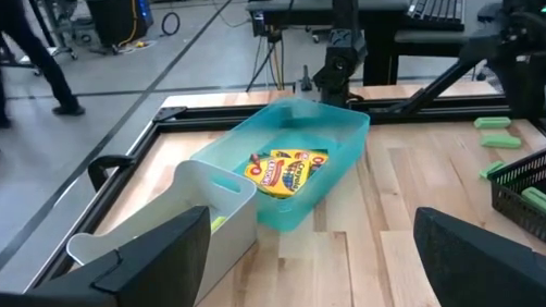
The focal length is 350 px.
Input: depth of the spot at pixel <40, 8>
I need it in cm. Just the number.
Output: 366.7
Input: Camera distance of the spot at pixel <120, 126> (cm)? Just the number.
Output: 252.6
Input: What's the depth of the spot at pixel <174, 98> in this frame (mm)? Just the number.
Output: 850
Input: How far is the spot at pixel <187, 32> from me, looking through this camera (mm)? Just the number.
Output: 4317
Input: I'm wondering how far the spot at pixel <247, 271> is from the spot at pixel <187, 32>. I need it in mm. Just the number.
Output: 4336
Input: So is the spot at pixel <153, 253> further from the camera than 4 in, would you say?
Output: no
